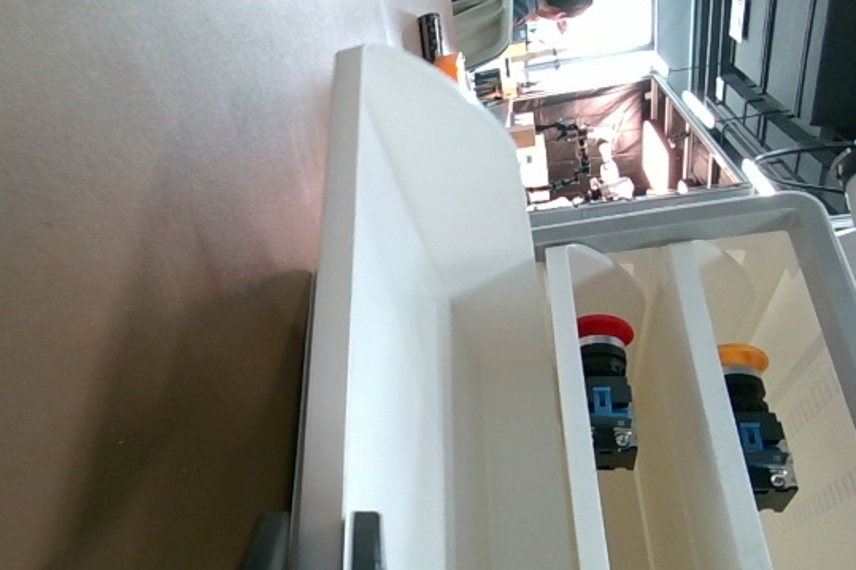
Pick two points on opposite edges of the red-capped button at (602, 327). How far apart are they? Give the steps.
Physical span ≈ 3.1 cm
Endpoints: (578, 324), (634, 333)
Span in the image = √((634 - 578)² + (333 - 324)²) = 57 px
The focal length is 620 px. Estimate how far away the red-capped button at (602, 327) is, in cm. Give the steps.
Depth = focal length · physical span / span in the image = 620 · 3.1 / 57 = 33.7 cm
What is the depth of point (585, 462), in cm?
29.2
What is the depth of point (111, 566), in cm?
20.4
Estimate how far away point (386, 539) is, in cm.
23.3
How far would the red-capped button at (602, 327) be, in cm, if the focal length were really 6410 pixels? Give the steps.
Depth = focal length · physical span / span in the image = 6410 · 3.1 / 57 = 348.6 cm
